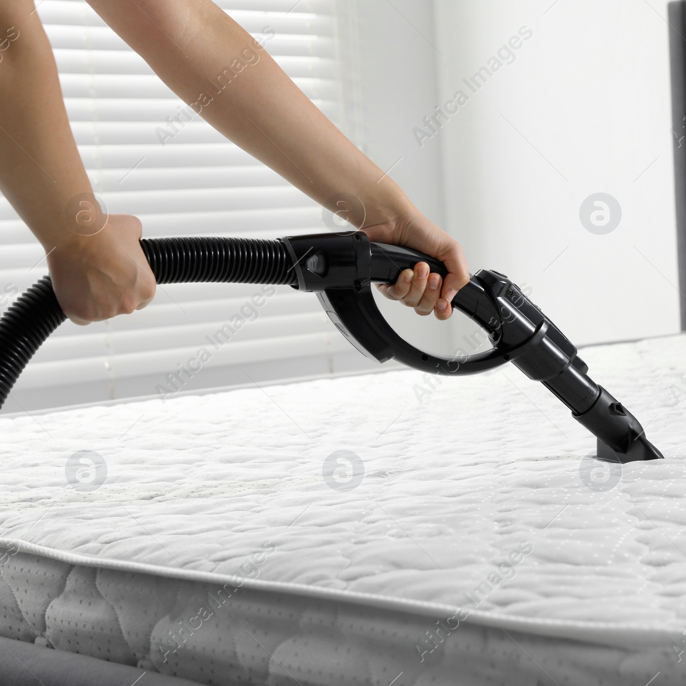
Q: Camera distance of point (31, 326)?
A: Roughly 1.07m.
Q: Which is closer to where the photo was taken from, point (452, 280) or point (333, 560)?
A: point (333, 560)
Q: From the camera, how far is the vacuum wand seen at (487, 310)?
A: Somewhere near 1.28m.
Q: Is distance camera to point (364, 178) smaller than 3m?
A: Yep
